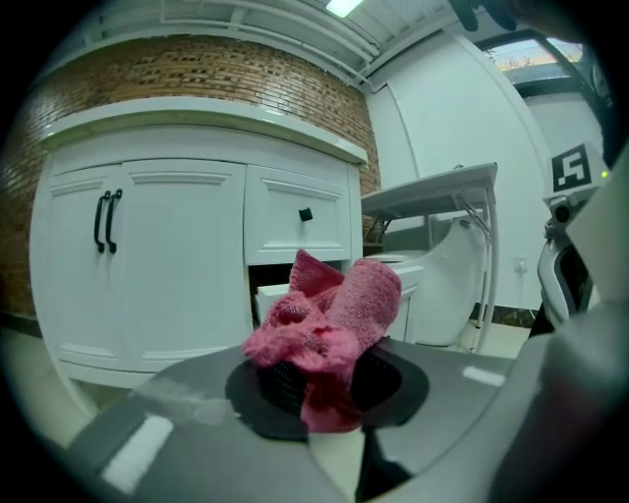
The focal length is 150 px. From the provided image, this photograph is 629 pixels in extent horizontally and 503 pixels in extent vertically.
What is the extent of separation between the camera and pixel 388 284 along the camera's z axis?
8.0cm

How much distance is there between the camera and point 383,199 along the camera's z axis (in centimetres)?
71.8

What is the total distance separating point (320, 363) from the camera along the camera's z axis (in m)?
0.06

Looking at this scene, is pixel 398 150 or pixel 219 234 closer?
pixel 219 234

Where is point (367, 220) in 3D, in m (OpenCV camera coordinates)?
(0.410, -0.281, 1.190)

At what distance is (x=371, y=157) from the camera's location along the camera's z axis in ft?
4.14

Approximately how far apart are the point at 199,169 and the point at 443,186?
81.6cm

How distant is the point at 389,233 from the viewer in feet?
4.10

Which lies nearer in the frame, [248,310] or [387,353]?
[387,353]

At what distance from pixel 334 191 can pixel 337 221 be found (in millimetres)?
89

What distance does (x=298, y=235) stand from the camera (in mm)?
350

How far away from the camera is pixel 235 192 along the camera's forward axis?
0.890 feet

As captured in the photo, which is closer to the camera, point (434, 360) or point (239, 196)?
point (434, 360)

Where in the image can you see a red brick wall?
(197,69)

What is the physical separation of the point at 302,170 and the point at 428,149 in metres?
1.24

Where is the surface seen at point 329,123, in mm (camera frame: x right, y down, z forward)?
(98, -1090, 995)

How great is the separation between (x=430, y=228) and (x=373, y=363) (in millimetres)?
1227

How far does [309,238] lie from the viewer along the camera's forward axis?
0.36 metres
